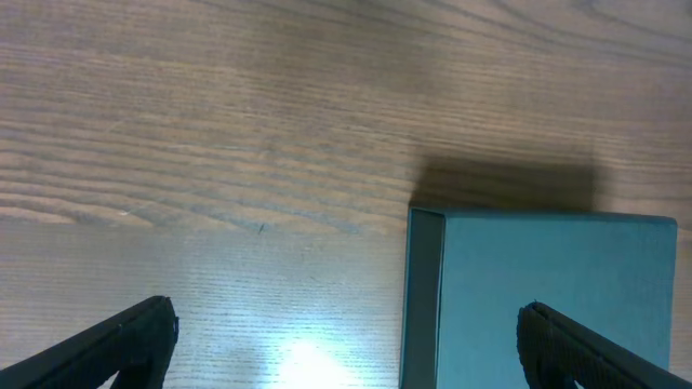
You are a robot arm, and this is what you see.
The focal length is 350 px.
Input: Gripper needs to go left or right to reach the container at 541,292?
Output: right
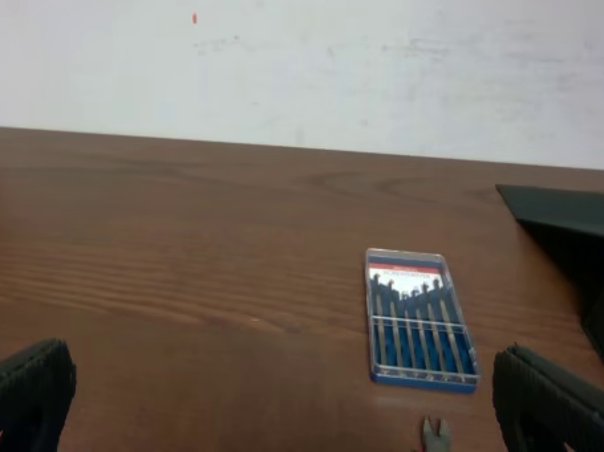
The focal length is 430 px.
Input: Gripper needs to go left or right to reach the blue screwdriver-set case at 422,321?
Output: right
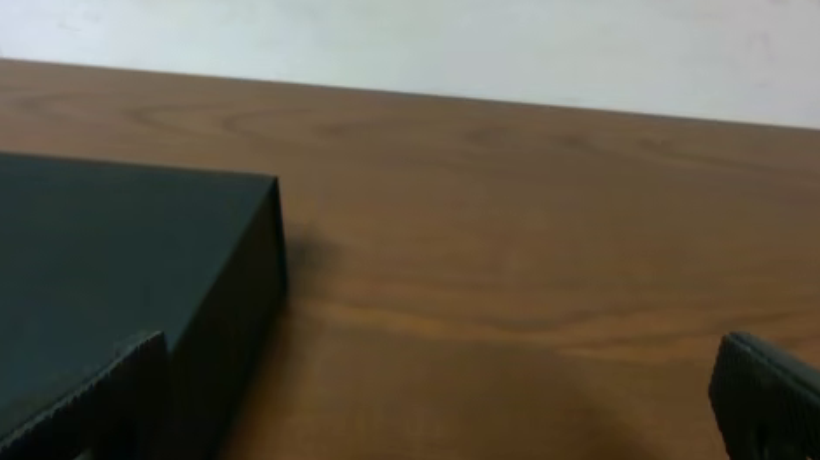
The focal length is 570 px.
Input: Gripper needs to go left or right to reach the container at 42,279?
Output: left
